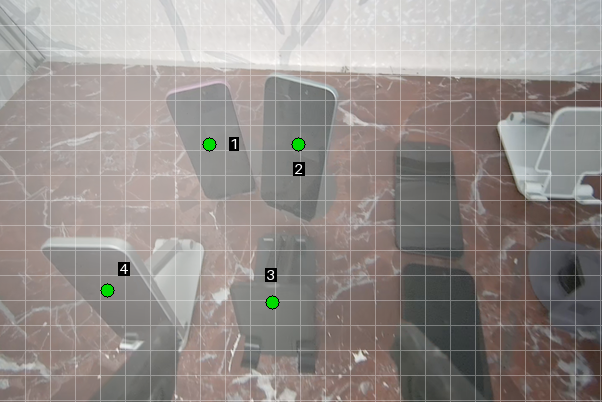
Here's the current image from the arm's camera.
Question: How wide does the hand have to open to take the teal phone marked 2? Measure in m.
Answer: 0.069

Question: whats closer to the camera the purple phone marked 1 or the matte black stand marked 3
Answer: matte black stand

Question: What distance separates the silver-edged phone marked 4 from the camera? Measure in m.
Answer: 0.240

